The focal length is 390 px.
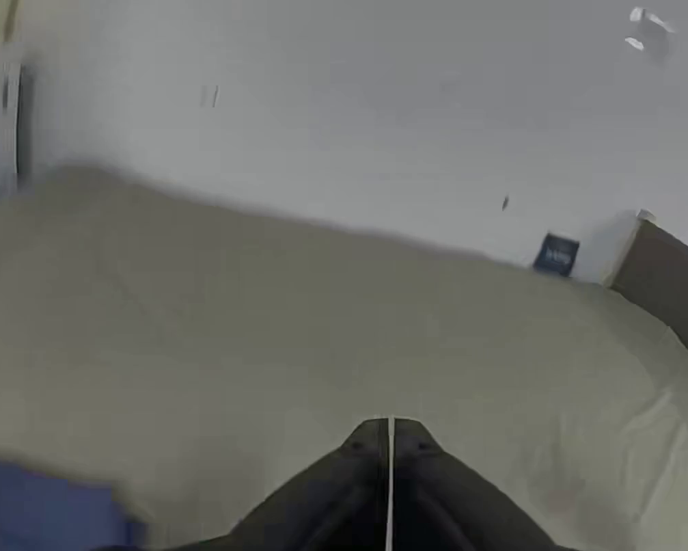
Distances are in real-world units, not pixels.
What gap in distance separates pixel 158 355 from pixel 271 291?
30.4 centimetres

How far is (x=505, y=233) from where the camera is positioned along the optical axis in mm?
1189

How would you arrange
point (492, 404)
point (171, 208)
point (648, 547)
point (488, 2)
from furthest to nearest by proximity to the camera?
point (171, 208)
point (488, 2)
point (492, 404)
point (648, 547)

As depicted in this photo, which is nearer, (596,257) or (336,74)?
(336,74)

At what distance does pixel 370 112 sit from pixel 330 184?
0.236 metres

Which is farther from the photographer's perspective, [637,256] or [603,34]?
[637,256]

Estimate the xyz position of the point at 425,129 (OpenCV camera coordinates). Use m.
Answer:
(0.226, -0.419, 1.041)

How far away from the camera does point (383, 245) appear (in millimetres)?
1190

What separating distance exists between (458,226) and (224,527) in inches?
41.43

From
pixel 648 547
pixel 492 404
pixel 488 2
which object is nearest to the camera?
pixel 648 547

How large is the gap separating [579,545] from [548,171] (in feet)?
3.539

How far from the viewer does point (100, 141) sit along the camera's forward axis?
1.017 meters

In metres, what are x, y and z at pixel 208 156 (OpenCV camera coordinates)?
(-0.403, -0.341, 1.060)

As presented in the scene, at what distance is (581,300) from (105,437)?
4.155ft

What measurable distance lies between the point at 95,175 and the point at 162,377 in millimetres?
887

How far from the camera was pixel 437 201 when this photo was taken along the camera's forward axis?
113.8cm

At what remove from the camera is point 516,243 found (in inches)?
47.43

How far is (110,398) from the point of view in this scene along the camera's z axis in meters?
0.459

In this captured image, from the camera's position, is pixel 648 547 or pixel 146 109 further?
pixel 146 109

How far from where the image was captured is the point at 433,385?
62.5 centimetres

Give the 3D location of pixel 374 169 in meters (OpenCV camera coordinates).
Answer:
(0.083, -0.307, 1.090)

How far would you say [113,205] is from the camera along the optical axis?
1069mm

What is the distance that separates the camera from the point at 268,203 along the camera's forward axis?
112.8 cm
